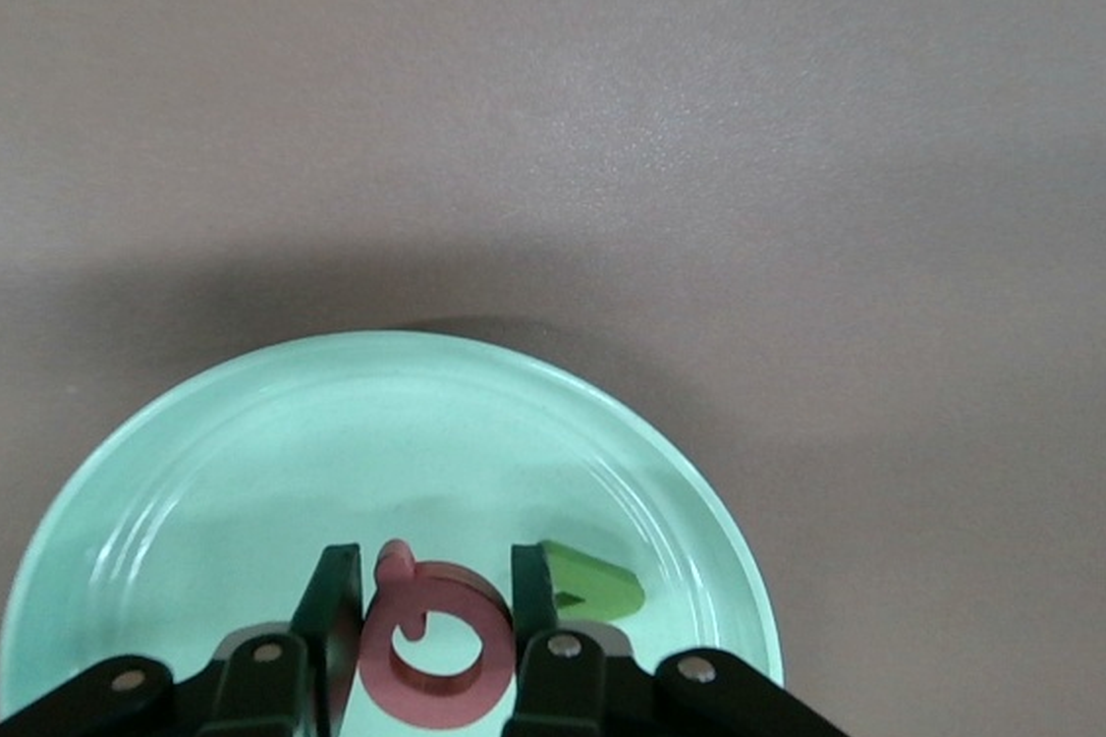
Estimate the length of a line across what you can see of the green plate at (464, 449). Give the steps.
Physical size ≈ 17.0 cm
Edge pixels: (38, 529), (718, 500)
Size in the image = √((718 − 38)² + (529 − 500)²) = 681 px
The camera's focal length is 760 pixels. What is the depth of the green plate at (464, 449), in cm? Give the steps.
Depth = focal length × physical size ÷ size in the image = 760 × 17.0 ÷ 681 = 19.0 cm
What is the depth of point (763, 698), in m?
0.102
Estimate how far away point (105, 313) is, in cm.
20.8
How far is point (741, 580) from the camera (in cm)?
19.2
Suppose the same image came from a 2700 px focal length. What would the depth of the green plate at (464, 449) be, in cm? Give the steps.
Depth = focal length × physical size ÷ size in the image = 2700 × 17.0 ÷ 681 = 67.4 cm
